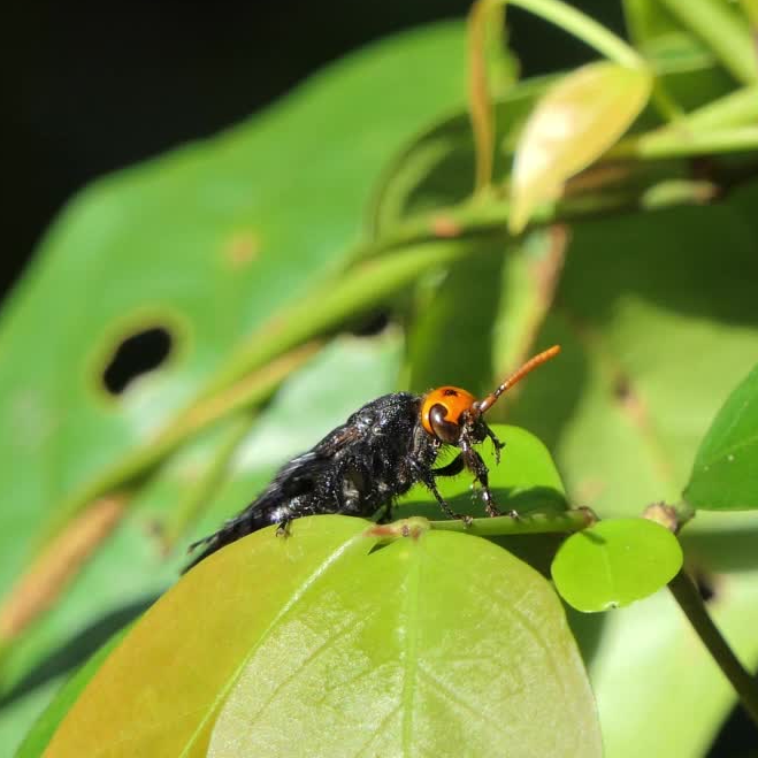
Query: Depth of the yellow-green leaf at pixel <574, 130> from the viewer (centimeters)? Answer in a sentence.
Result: It's roughly 17.4 cm from the lens.
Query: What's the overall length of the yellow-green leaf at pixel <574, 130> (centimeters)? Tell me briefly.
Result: About 1.7 cm, I think.
